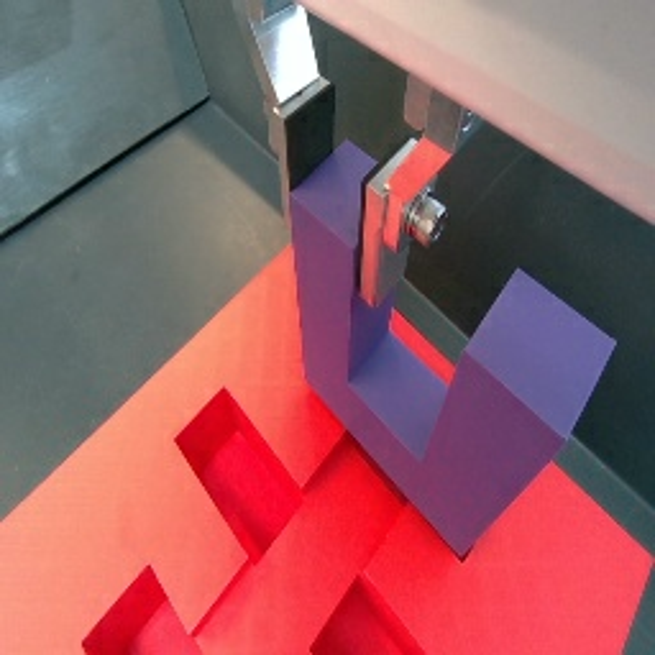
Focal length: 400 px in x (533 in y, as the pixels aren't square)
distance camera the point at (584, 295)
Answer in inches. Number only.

9.4

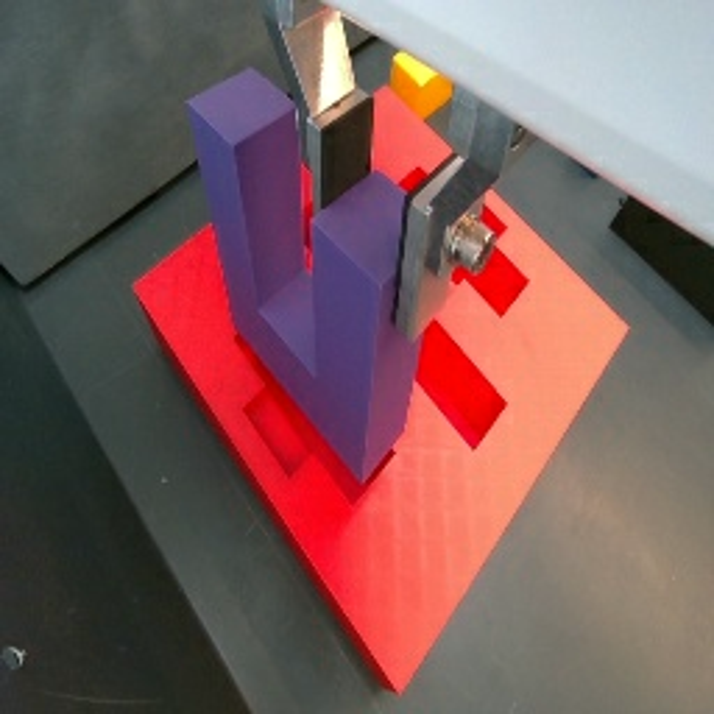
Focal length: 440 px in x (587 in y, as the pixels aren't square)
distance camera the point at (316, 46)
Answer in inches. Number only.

4.8

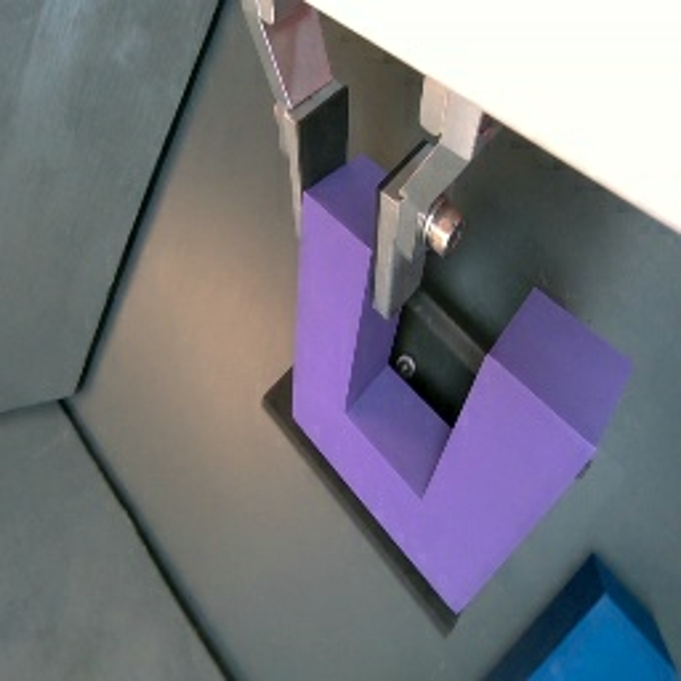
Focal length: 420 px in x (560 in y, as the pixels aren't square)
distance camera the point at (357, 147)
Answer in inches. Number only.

8.9

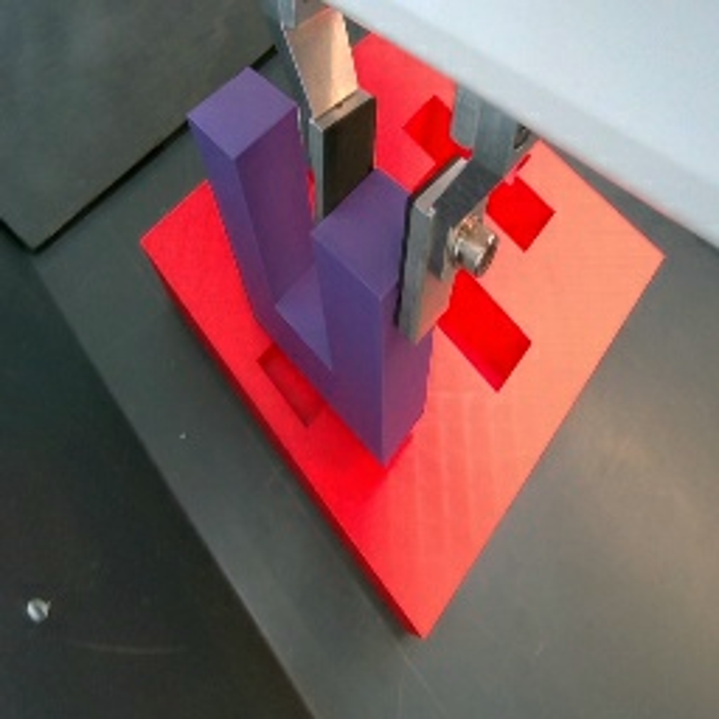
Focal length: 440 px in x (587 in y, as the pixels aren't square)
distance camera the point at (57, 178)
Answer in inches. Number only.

12.4

